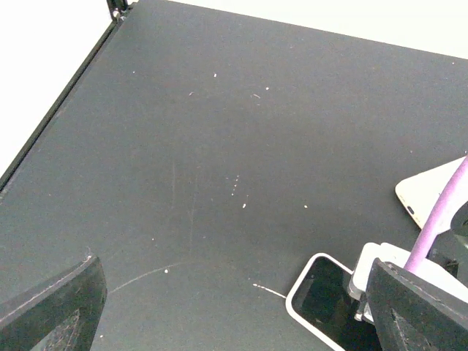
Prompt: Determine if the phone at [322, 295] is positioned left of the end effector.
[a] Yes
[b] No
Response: b

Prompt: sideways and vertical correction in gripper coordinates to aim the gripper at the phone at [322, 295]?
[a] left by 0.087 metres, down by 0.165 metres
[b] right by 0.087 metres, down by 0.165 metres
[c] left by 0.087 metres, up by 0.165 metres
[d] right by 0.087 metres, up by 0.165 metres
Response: b

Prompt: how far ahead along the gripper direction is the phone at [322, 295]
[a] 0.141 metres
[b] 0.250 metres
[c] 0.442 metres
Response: a

